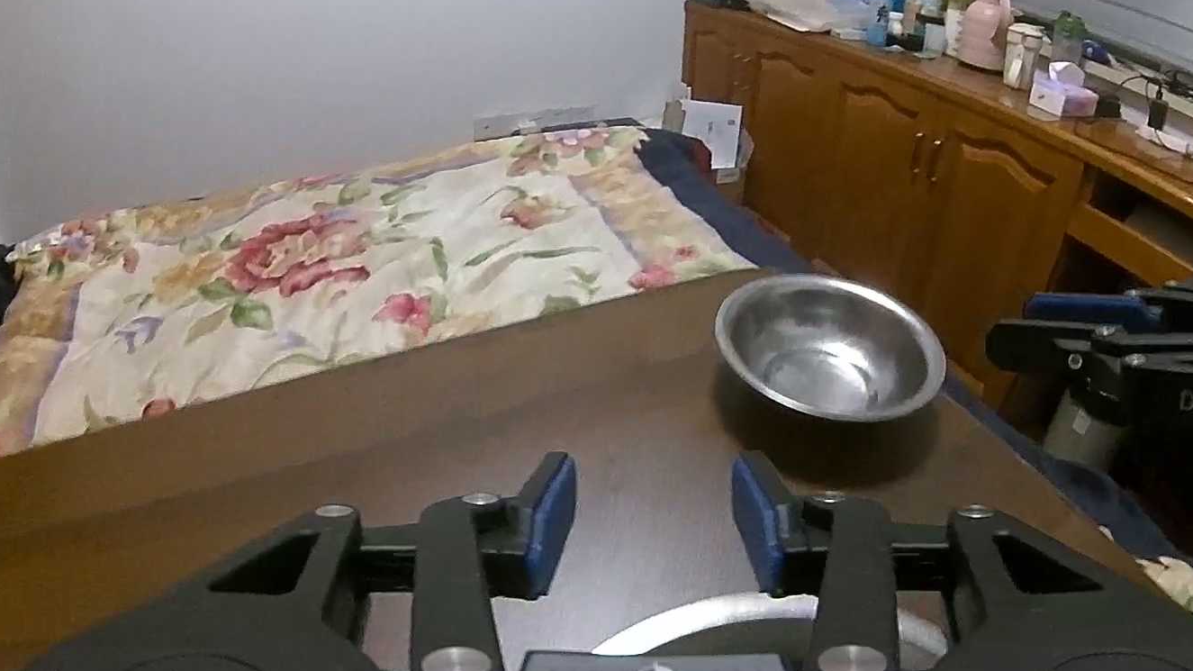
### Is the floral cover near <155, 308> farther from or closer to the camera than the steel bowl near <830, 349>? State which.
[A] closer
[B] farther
B

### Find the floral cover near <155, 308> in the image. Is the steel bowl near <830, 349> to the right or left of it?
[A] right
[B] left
A

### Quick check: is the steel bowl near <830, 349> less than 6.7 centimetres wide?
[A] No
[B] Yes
A

